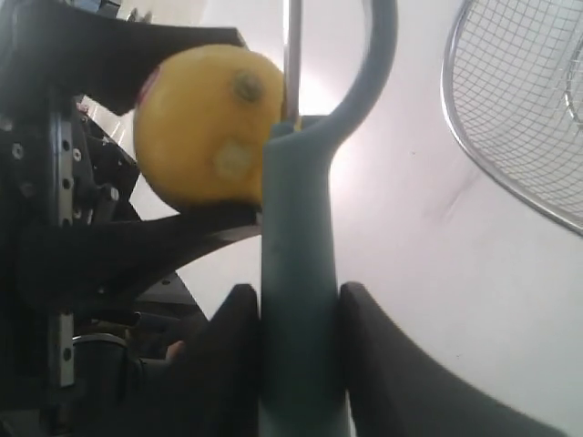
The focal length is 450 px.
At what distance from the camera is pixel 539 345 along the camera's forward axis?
25.9 centimetres

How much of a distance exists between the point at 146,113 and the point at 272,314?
7.2 cm

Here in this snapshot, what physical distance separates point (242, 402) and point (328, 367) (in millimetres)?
19

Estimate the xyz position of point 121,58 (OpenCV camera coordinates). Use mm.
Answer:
(-61, -51, 163)

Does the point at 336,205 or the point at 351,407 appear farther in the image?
the point at 336,205

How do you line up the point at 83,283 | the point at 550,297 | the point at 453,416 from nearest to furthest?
the point at 453,416 < the point at 83,283 < the point at 550,297

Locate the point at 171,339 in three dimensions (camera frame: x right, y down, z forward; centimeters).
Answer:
(-27.5, 32.3, 104.7)

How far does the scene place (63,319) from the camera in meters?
0.152

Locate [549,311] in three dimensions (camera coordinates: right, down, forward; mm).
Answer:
(149, 64, 260)

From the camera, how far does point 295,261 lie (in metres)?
0.103

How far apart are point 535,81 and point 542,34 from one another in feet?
0.105

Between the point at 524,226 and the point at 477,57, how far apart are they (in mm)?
126

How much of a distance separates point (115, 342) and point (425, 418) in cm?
42.3

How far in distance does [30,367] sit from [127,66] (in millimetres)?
108

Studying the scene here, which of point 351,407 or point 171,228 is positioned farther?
point 171,228

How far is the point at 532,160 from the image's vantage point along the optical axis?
0.289m

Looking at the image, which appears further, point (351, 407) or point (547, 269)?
point (547, 269)

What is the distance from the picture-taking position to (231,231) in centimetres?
14.7

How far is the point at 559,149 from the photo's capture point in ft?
0.911

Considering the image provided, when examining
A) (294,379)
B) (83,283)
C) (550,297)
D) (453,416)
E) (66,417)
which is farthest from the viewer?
(66,417)

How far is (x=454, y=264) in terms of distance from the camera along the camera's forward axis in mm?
316

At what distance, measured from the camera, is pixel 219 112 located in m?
0.131

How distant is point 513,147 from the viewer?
0.303m
